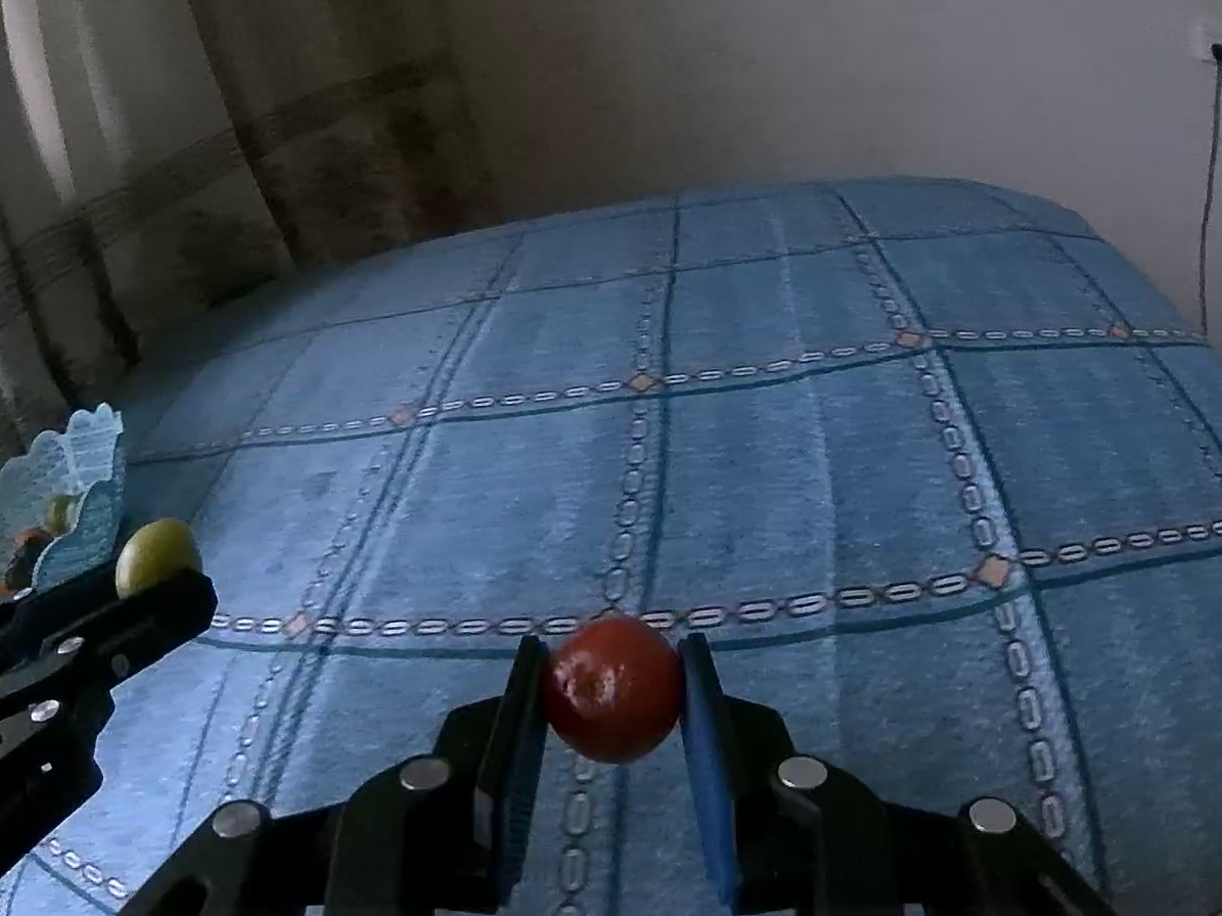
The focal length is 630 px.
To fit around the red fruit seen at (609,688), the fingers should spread 2.7 cm.
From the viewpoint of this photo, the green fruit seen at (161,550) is 14.3 cm away.
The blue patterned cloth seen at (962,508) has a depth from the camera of 19.5 cm.
